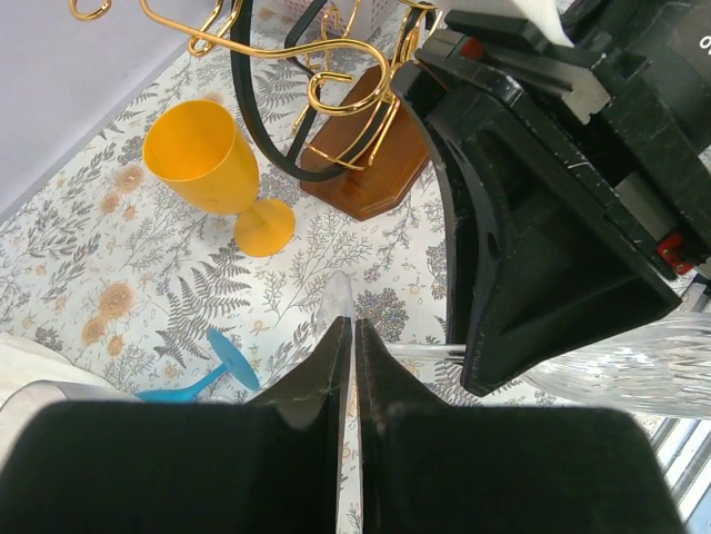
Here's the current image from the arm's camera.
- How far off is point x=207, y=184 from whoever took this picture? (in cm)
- ~34.7 cm
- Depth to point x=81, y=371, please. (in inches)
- ~18.1 in
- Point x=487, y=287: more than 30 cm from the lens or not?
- nope
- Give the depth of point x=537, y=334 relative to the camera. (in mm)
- ~155 mm
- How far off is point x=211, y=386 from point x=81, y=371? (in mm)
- ~145 mm
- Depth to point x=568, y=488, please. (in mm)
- ~30 mm
